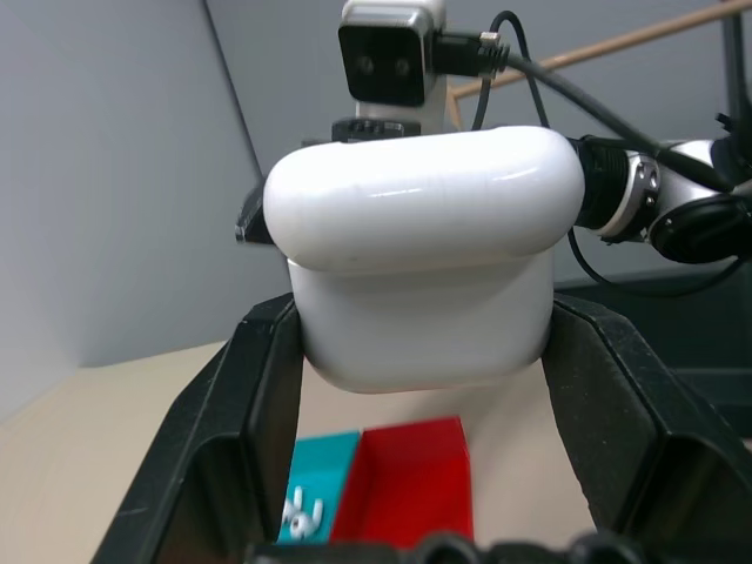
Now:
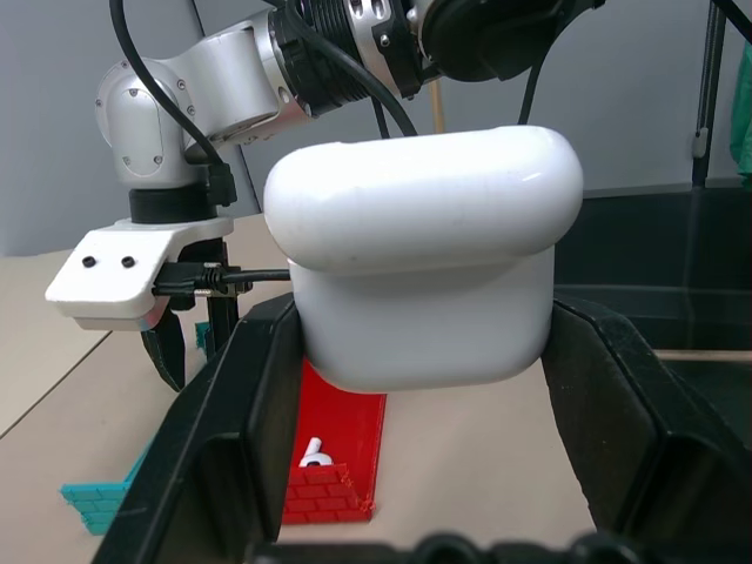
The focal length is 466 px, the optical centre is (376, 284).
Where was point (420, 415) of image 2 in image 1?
hidden
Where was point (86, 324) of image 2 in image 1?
hidden
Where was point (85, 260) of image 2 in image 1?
hidden
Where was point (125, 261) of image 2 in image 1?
hidden
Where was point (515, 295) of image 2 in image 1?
moved
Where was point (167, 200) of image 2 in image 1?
hidden
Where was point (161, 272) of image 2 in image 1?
hidden
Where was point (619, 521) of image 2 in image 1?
on the gripper
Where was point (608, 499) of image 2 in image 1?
on the gripper
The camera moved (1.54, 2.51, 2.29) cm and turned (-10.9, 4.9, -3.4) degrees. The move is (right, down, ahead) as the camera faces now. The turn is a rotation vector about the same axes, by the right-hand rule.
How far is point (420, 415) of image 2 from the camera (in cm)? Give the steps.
Match in image 1: hidden, so can't triangulate
Depth by eye: about 25.5 cm
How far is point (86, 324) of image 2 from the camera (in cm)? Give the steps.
Match in image 1: hidden, so can't triangulate
Depth by eye: about 21.8 cm
